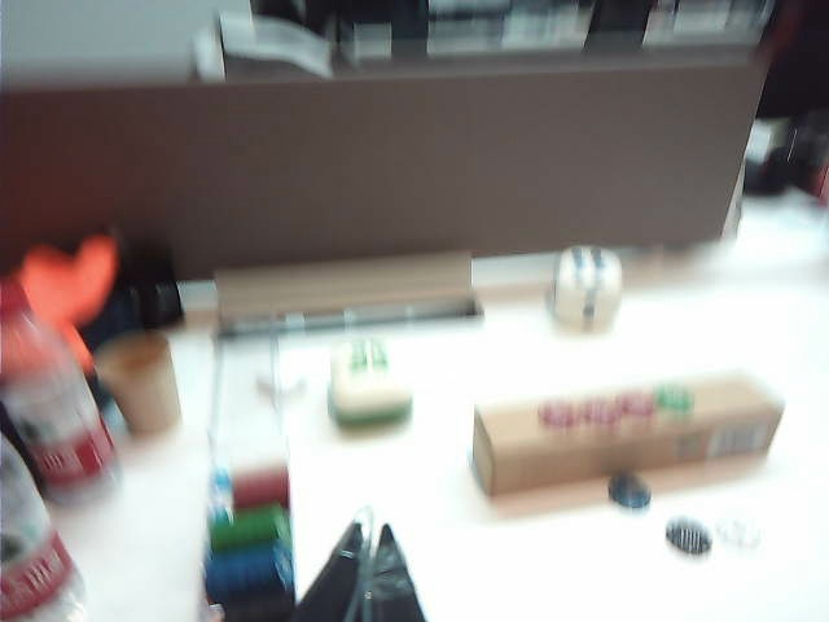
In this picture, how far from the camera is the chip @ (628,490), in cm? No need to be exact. Approx. 56 centimetres
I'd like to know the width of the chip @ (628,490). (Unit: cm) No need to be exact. Approx. 4 centimetres
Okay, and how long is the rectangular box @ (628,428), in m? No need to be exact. Approx. 0.30 metres
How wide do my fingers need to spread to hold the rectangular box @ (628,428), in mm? Approx. 75 millimetres
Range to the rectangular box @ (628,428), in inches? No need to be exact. Approx. 21 inches
